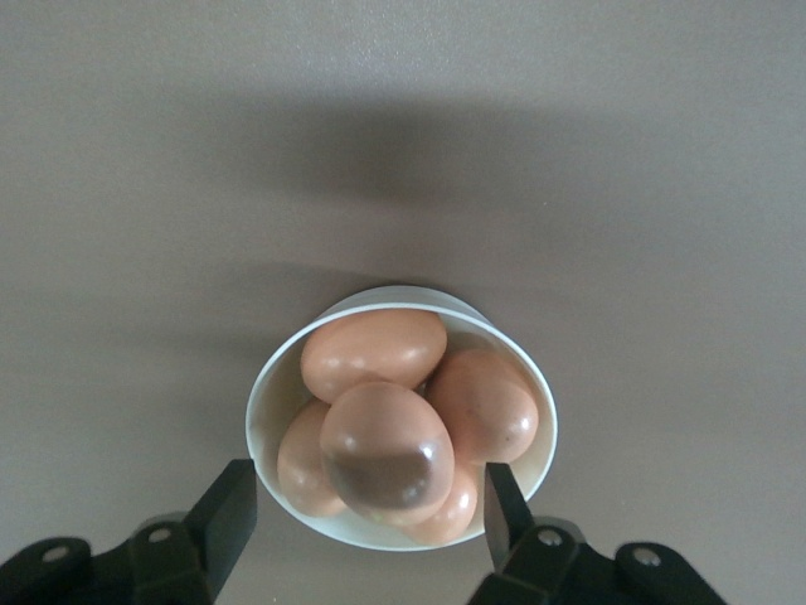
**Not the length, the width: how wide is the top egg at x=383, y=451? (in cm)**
4.2

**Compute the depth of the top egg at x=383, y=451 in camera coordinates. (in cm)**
15.1

